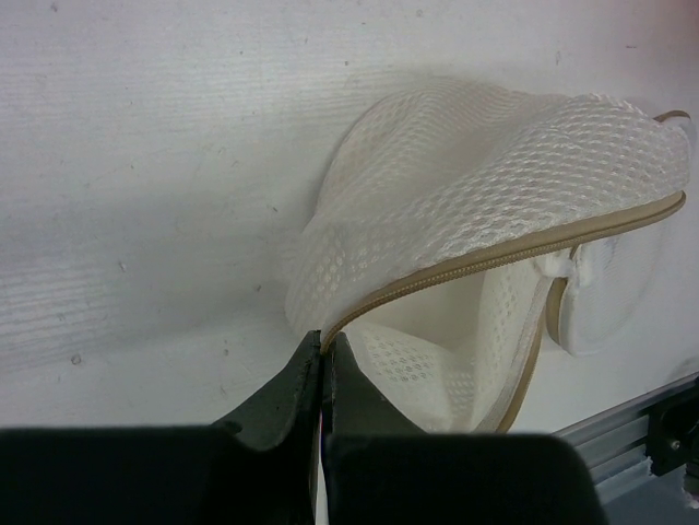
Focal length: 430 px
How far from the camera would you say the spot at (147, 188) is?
18 centimetres
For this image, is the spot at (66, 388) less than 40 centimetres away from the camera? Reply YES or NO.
YES
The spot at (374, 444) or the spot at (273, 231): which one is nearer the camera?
the spot at (374, 444)
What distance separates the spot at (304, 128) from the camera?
20 centimetres
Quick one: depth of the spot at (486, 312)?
23 centimetres
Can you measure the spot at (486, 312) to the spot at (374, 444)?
21 centimetres
